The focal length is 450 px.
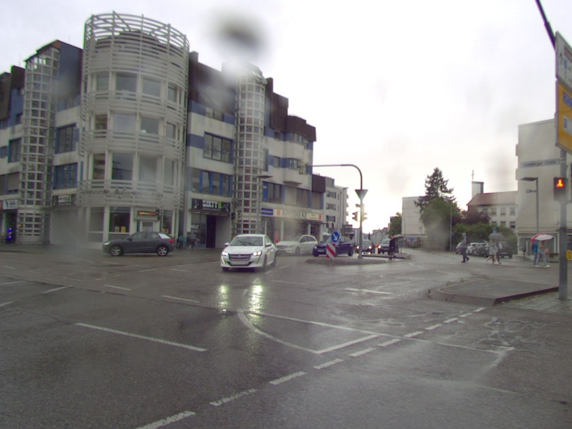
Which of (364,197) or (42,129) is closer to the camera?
(364,197)

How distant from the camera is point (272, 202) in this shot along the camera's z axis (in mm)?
51107

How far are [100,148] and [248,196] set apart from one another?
1341 centimetres

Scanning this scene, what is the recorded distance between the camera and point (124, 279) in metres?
15.6

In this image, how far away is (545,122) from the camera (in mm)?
45855

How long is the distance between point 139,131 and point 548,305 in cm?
3280

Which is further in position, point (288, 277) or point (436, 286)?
point (288, 277)

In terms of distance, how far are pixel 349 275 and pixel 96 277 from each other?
356 inches

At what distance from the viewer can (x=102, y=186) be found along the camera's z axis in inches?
1393

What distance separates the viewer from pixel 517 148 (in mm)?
48610

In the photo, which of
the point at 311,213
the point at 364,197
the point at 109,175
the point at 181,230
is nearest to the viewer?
the point at 364,197

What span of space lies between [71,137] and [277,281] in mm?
34197

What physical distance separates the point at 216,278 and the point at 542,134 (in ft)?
145

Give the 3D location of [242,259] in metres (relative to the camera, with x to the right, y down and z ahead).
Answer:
(-1.64, 1.70, 17.82)

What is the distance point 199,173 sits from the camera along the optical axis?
43.7 meters

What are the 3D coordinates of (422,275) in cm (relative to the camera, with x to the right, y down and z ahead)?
(523, 226, 1670)

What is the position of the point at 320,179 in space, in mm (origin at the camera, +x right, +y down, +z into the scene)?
(4328, -4136, 55862)

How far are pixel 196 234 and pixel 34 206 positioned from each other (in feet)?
46.4

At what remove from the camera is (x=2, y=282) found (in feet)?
47.1

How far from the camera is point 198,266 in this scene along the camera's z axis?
2222 centimetres

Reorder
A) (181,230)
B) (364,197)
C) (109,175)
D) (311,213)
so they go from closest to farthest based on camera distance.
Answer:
(364,197)
(109,175)
(181,230)
(311,213)

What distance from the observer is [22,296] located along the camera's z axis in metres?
11.3

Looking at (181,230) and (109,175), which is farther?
(181,230)
